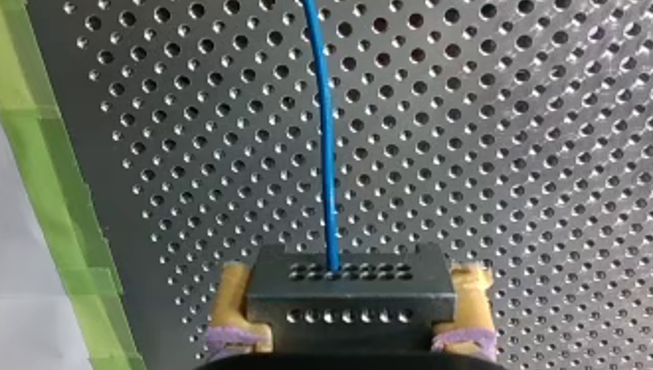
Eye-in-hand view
In the real scene, the spot at pixel (270, 54) and the spot at pixel (139, 141) are separated by 104 mm, point to point.
In the real scene, the spot at pixel (359, 151) and the spot at pixel (418, 145) are separated by 38 mm, point to point.
In the real scene, the spot at pixel (127, 337) and the spot at pixel (161, 129) are separated by 191 mm, point to point.
